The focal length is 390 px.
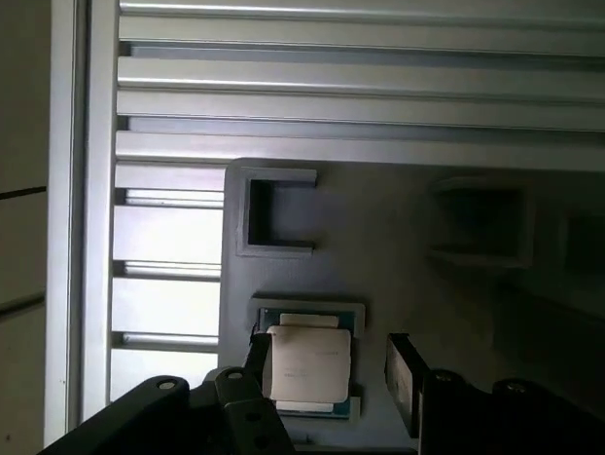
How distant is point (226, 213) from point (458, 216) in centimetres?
12.2

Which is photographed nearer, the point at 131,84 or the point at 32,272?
the point at 131,84

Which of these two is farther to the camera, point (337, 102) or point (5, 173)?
point (5, 173)

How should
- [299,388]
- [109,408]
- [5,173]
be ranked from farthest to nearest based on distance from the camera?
1. [5,173]
2. [299,388]
3. [109,408]

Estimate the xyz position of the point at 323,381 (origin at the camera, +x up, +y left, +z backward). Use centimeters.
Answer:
(-7.6, -1.0, -18.8)

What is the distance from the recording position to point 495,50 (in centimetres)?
20.3

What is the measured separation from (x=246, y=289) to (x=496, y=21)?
194mm

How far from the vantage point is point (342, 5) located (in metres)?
0.20

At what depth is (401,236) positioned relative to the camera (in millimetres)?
201

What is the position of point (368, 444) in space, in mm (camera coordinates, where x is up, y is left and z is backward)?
(-117, -35, -204)

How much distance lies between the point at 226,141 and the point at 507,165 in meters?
0.15

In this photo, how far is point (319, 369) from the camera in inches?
7.41

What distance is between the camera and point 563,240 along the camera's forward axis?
7.87 inches

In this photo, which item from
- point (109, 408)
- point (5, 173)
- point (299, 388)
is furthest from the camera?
point (5, 173)

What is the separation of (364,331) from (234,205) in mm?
95

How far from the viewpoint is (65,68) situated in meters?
0.20

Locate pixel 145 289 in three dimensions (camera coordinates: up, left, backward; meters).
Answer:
(-0.034, 0.086, -0.210)

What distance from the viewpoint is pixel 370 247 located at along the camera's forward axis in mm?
201

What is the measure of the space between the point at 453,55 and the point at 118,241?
8.18 inches

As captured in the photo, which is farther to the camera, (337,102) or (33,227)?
(33,227)

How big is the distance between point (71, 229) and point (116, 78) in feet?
0.28

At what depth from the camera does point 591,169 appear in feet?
0.67

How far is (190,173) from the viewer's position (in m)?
0.21
